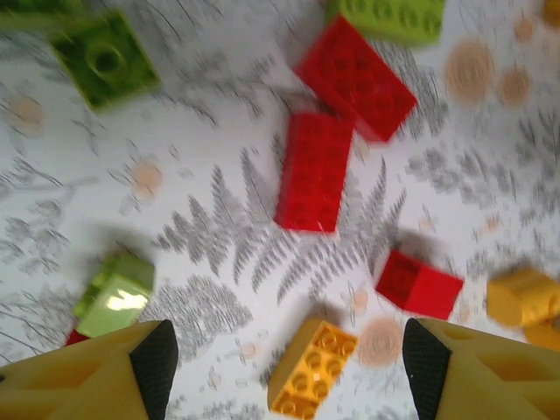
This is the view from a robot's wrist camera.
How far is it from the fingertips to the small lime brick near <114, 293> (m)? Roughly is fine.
around 0.09 meters
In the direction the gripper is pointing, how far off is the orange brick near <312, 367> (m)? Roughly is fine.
around 0.07 meters
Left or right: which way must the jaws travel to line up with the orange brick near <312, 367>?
right
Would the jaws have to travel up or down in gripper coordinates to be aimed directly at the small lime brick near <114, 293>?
down
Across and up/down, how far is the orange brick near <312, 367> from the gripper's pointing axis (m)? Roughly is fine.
0.02 meters to the right, then 0.10 meters down
